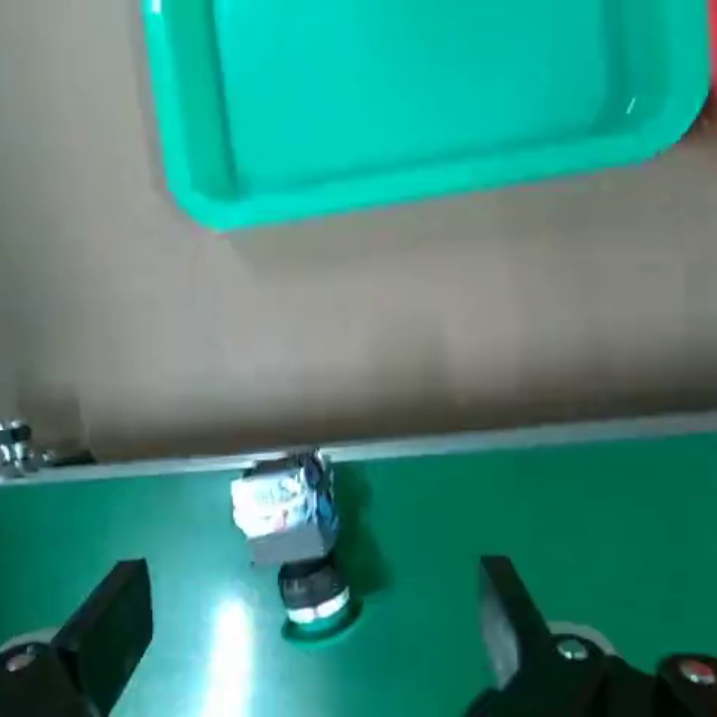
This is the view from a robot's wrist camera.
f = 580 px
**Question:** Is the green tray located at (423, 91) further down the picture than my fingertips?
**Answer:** No.

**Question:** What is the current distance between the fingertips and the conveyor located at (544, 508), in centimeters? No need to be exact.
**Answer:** 13 cm.

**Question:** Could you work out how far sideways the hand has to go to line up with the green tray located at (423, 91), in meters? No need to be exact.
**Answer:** Right: 0.05 m.

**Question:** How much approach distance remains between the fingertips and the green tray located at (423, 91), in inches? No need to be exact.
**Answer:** 7 in.

